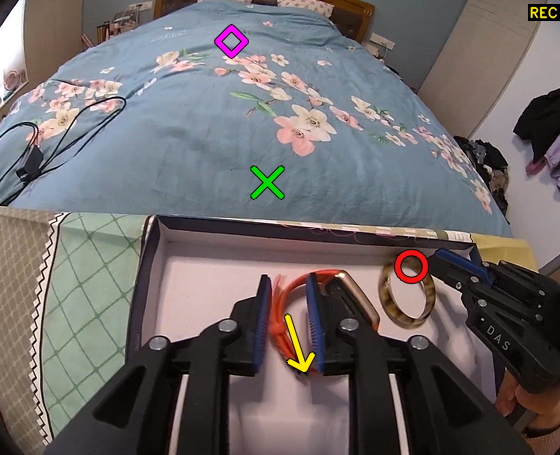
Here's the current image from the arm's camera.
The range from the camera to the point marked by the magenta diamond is 52.8 centimetres.
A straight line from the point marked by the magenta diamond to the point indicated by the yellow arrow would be 78.5 centimetres long.
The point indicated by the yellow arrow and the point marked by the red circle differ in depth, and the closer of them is the point indicated by the yellow arrow.
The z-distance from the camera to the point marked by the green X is 31.3 centimetres.
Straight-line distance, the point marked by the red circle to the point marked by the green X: 21.1 centimetres.
